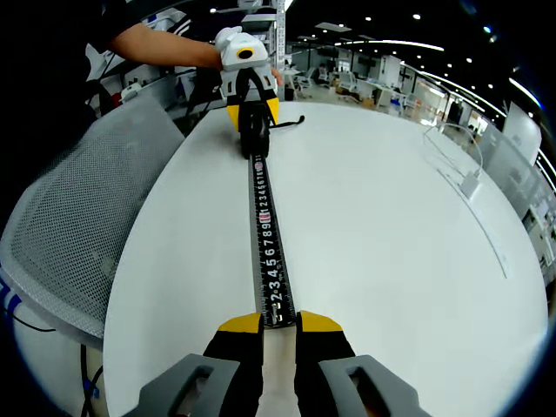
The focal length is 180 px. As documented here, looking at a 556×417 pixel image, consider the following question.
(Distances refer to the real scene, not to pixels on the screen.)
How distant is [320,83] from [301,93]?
53.84 inches

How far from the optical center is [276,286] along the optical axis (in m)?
0.131

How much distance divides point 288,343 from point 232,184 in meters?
0.198

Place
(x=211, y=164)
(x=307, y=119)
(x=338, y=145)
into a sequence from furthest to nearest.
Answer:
(x=307, y=119) > (x=338, y=145) > (x=211, y=164)

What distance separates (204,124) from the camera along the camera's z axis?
0.439 meters

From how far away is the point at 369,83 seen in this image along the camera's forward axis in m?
3.208

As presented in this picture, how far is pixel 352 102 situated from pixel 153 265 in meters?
4.246

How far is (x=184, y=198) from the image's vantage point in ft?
0.738

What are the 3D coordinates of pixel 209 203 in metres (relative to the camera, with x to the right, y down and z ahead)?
(-0.084, -0.007, 0.216)

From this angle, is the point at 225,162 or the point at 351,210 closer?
the point at 351,210

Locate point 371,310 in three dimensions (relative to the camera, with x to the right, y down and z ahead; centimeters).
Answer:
(8.0, 8.6, 12.6)

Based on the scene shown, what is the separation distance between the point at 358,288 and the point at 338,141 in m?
0.287

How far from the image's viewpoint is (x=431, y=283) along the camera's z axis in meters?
0.134

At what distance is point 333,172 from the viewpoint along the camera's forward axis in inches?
10.16

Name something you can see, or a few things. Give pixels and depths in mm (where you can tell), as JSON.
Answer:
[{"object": "case", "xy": [254, 132], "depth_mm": 261}, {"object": "blade", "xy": [266, 252], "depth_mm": 156}, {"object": "mesh chair", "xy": [79, 210]}]

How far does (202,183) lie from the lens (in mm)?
246

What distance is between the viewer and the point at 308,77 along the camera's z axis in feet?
13.933

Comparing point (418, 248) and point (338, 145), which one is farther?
point (338, 145)
